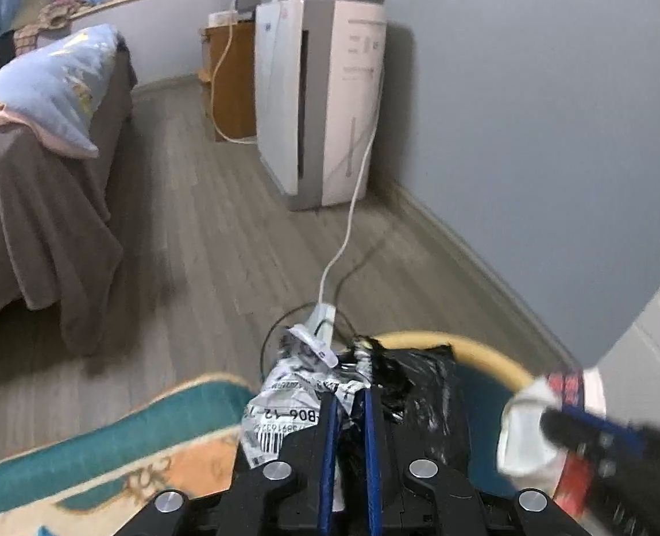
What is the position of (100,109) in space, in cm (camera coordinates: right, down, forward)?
(-71.7, -52.0, 85.8)

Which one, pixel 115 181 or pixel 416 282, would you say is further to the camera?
pixel 115 181

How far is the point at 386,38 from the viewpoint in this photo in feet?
2.617

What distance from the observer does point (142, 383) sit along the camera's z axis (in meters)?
0.545

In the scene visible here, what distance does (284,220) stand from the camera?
0.930 m

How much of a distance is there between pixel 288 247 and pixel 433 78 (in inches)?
20.67

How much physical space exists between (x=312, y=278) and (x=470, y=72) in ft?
1.810

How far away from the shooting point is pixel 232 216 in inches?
36.85

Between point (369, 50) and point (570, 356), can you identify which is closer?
point (570, 356)

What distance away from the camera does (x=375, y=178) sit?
1027 mm

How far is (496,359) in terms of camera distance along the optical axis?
0.982ft

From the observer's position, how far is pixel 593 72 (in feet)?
1.182

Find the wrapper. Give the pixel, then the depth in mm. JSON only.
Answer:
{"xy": [527, 430], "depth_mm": 160}

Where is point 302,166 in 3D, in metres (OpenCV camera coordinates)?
(-0.072, -0.261, 0.882)

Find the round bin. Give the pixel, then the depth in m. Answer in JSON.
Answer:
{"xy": [492, 361], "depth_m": 0.299}

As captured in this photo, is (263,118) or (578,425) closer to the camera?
(578,425)

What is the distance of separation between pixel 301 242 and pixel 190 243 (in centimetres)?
28.3

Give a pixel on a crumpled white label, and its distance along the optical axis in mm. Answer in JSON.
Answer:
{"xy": [291, 407], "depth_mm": 127}

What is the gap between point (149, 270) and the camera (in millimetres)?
766

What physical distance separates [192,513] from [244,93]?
147.0cm
